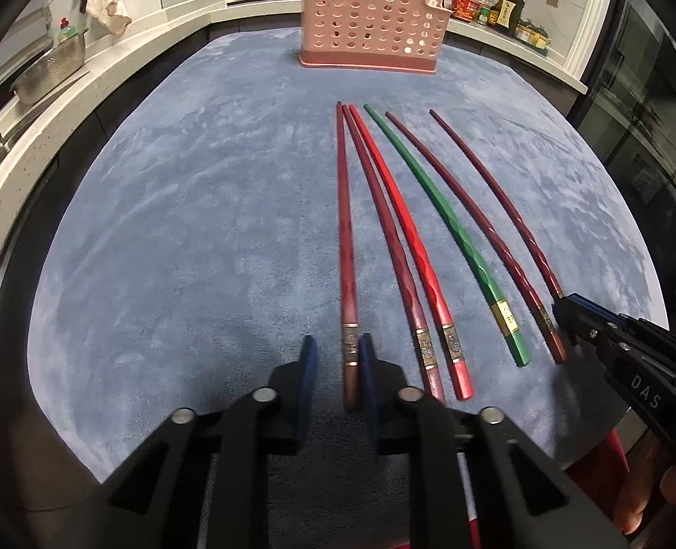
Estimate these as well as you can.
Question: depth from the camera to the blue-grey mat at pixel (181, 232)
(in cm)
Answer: Measured from the camera, the blue-grey mat at pixel (181, 232) is 14.6 centimeters away.

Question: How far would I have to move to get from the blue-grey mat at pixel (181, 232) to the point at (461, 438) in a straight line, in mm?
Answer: The real-world distance between the blue-grey mat at pixel (181, 232) and the point at (461, 438) is approximately 171 millimeters.

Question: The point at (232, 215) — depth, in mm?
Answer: Along the camera's viewing axis, the point at (232, 215) is 153 millimeters out.

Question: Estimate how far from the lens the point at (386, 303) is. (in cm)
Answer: Measured from the camera, the point at (386, 303) is 13.5 centimeters away.

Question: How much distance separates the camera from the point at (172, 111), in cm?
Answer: The point at (172, 111) is at a depth of 21.4 centimeters.

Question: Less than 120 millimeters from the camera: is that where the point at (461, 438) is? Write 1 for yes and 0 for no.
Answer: 1

